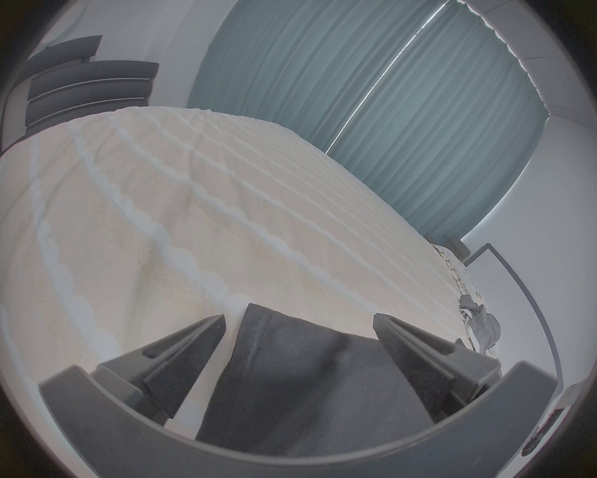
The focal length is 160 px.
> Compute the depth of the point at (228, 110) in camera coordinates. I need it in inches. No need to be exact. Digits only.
49
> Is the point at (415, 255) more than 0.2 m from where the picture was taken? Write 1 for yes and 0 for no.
1
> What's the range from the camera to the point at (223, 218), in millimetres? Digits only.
156
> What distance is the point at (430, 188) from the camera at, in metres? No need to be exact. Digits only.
1.13
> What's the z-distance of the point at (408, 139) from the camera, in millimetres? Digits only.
989
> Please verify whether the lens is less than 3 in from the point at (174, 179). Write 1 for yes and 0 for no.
0
